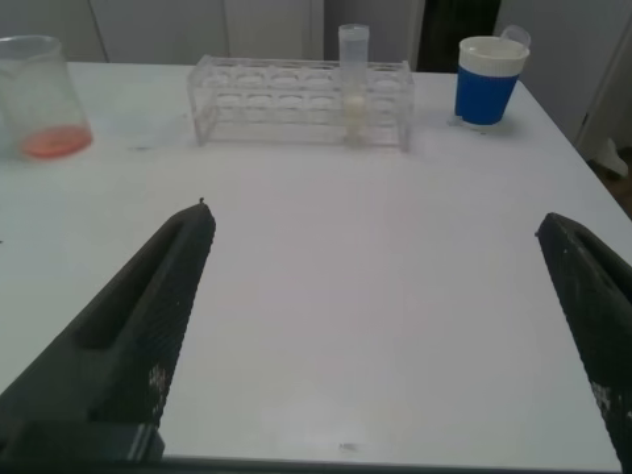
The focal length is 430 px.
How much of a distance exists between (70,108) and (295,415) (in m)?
0.405

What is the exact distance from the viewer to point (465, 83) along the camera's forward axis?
49.2 centimetres

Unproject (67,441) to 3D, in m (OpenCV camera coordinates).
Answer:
(-0.034, 0.028, 0.060)

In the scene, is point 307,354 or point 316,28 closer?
point 307,354

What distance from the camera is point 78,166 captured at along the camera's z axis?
46.0 centimetres

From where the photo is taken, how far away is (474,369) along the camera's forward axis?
0.269 meters

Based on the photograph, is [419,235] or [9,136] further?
[9,136]

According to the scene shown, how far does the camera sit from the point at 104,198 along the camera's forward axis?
41.6cm

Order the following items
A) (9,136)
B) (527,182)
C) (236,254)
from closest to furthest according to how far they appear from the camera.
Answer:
(236,254), (527,182), (9,136)

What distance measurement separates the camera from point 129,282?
9.0 centimetres

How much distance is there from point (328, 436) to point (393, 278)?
0.430 ft

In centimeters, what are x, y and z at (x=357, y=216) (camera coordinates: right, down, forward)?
(3.8, -1.8, 38.8)

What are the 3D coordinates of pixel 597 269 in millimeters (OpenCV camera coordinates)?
(62, 7, 91)

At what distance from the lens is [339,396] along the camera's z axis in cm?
25.9

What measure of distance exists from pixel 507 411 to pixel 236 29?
1.342 meters

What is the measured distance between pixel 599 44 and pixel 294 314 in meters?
1.571

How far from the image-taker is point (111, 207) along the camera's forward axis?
0.405 metres

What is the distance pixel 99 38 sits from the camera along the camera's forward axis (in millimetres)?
1381

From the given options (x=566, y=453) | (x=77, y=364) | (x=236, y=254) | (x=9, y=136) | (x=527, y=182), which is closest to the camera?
(x=77, y=364)

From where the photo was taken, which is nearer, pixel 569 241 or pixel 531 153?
pixel 569 241

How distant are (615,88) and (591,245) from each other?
1.768 metres

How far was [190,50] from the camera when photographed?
1389 millimetres

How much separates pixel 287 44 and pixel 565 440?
1.124 meters
